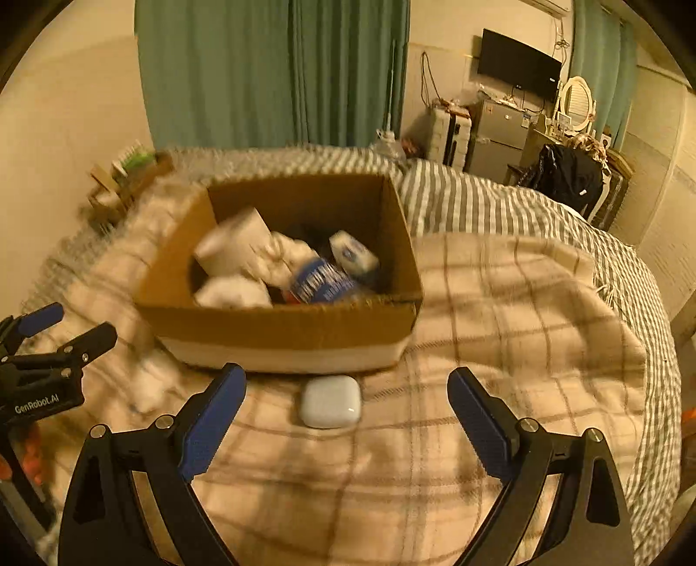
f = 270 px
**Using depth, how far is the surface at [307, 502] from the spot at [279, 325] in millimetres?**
120 mm

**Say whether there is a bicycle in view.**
No, there isn't one.

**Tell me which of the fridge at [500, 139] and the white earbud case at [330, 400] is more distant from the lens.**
the fridge

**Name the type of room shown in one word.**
Bedroom

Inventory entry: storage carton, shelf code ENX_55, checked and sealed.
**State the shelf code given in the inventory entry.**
ENX_55

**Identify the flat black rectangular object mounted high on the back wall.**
A television

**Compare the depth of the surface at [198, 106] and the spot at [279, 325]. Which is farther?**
the surface at [198, 106]

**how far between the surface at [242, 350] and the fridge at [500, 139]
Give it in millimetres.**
2090 mm

